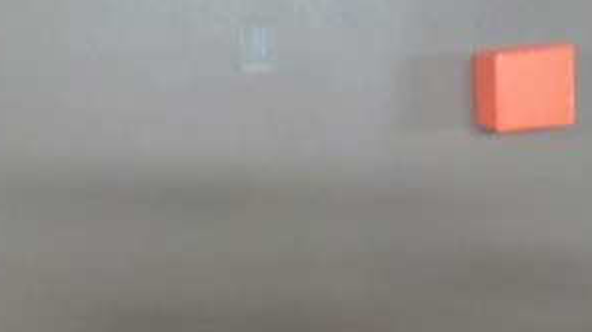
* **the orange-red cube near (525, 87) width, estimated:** 6.0cm
